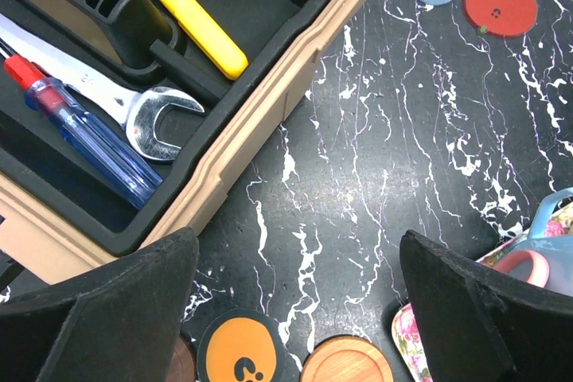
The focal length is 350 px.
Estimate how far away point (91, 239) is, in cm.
16.4
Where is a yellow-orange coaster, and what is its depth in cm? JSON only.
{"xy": [239, 352], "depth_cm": 32.4}
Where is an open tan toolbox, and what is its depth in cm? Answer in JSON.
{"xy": [239, 147], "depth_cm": 17.6}
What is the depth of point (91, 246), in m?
0.16
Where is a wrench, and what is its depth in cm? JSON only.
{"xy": [143, 111], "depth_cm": 20.8}
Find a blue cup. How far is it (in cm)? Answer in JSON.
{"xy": [566, 259], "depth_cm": 25.3}
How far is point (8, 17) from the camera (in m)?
0.21
